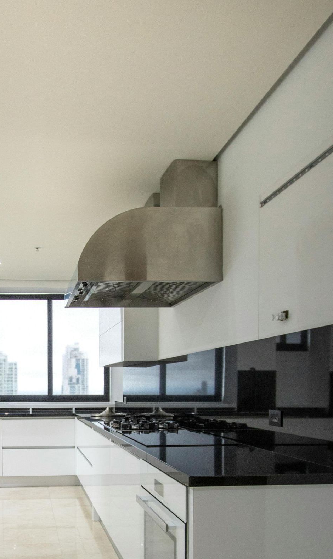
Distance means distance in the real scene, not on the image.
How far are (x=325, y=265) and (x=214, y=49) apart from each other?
955mm

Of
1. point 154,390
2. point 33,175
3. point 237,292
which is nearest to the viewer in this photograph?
point 237,292

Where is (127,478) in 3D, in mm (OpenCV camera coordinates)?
(-202, 1025, 3165)

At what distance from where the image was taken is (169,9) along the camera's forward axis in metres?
2.26

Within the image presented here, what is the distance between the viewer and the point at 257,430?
2926 millimetres

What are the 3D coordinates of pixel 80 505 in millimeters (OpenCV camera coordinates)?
(-772, 2038, 5541)

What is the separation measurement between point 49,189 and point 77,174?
37cm

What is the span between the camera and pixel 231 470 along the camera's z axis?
6.84ft

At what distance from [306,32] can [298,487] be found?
5.34ft

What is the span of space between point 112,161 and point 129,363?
2454 millimetres

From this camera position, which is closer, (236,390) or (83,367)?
(236,390)

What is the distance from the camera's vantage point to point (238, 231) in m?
3.31

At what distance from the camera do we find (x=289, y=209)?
8.70 feet

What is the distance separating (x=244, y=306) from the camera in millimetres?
3143

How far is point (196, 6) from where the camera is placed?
2.24 meters

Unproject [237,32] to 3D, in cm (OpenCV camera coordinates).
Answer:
(26, -91, 240)

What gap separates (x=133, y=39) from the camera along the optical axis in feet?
8.04

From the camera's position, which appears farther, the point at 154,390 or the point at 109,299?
the point at 154,390

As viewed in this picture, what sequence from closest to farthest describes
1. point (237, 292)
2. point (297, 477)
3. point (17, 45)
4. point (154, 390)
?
1. point (297, 477)
2. point (17, 45)
3. point (237, 292)
4. point (154, 390)

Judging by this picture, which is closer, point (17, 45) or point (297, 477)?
point (297, 477)

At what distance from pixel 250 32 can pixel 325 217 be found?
2.44 ft

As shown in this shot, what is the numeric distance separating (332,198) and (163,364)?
3000mm

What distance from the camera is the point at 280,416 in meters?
2.66
